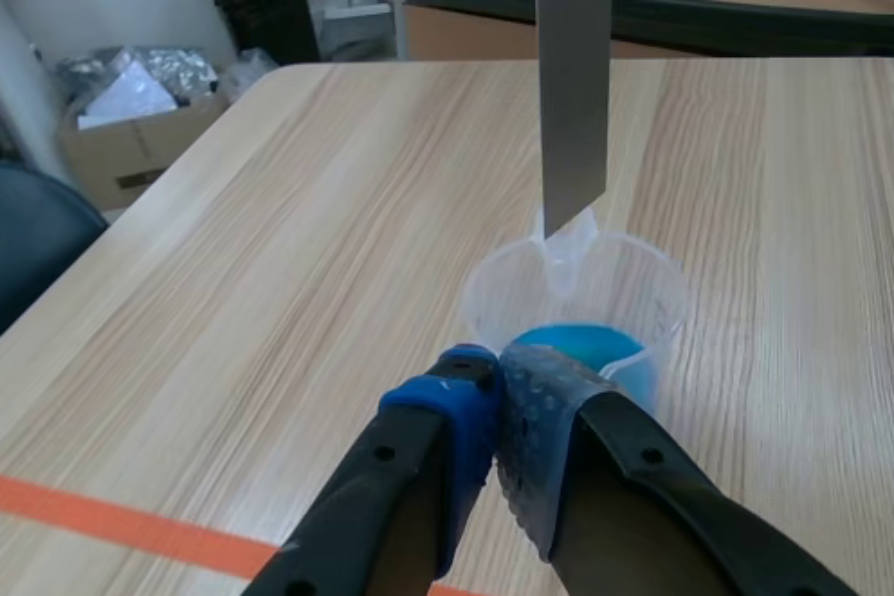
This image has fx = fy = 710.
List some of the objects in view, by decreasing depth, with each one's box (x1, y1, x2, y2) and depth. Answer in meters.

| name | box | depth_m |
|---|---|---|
| cardboard box | [59, 95, 227, 211] | 2.148 |
| clear plastic cup | [463, 212, 687, 412] | 0.342 |

